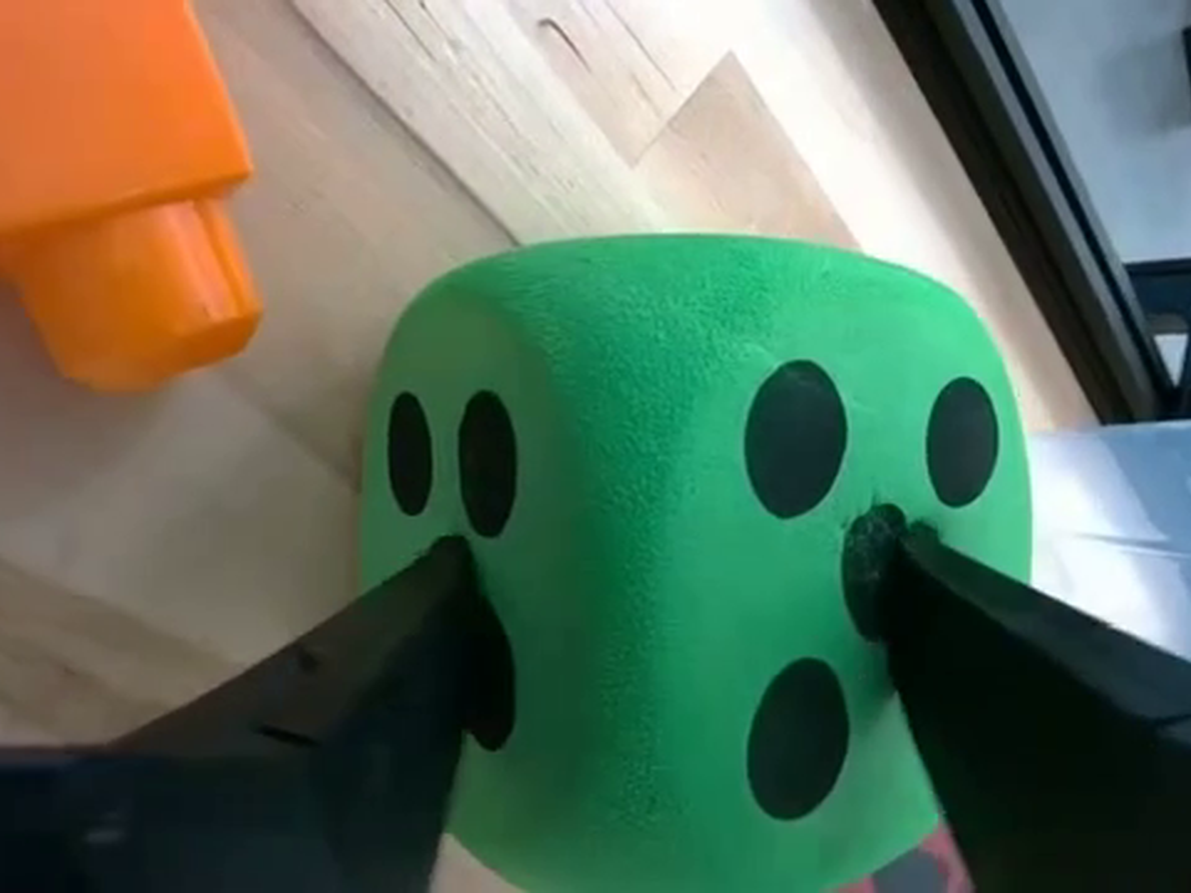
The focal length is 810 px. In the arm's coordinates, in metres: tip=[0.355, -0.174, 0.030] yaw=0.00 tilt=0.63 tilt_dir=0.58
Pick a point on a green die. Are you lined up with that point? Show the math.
Green die: pixel (693, 537)
Where the gripper would land if lowered straight down: (695, 579)
Offset right in the picture ≈ -0.018 m
Offset up in the picture ≈ 0.010 m
Picture right, in the arm's axes = (cos(yaw), sin(yaw)) = (cos(0.00), sin(0.00)) = (1.000, 0.000)
Picture up, in the arm's axes = (-sin(yaw), cos(yaw)) = (0.000, 1.000)
Move = offset right × picture right + offset up × picture up = -0.018 × (1.000, 0.000) + 0.010 × (0.000, 1.000) = (-0.018, 0.010) m
Target = tip + move = (0.355, -0.174) + (-0.018, 0.010) = (0.337, -0.164) m
Distance to move = √((-0.018)² + 0.010²) = 0.021 m
Lined up (within 0.02 m)? 0.021 ≥ 0.02, so no
